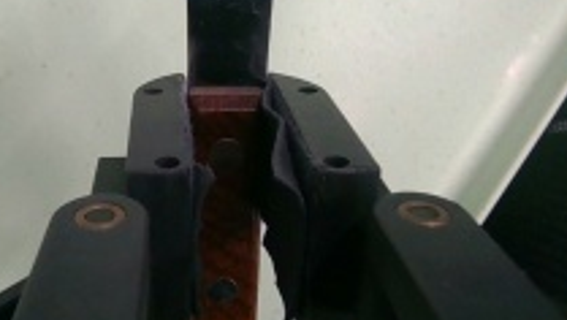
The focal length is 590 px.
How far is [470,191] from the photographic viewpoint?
0.656 feet

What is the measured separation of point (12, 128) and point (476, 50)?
5.92 inches

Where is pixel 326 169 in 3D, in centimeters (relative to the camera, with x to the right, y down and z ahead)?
(0.5, 0.1, 8.0)

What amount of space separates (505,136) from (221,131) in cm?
13.7

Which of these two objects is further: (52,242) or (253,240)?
(253,240)

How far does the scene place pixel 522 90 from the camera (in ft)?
0.706

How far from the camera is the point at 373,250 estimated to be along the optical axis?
80 mm

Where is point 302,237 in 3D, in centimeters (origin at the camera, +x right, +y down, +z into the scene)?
(0.2, 1.1, 8.2)

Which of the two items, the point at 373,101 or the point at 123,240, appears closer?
the point at 123,240

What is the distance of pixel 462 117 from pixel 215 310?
0.432 feet

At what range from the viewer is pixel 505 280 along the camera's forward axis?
0.070 meters

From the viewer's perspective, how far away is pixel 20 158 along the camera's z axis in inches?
5.17

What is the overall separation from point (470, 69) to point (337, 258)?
140 millimetres

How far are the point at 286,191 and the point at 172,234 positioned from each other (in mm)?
18

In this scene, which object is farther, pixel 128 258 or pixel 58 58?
pixel 58 58

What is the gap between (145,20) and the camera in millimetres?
146

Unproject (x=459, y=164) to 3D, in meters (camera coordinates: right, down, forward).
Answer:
(0.056, 0.001, 0.203)

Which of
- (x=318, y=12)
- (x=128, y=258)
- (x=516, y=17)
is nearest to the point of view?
(x=128, y=258)

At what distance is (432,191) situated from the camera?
7.80 inches

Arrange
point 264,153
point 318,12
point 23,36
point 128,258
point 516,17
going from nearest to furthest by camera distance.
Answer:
1. point 128,258
2. point 264,153
3. point 23,36
4. point 318,12
5. point 516,17

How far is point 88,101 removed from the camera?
0.458 ft

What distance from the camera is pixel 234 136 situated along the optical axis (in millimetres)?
98

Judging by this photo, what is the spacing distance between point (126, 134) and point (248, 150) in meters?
0.057
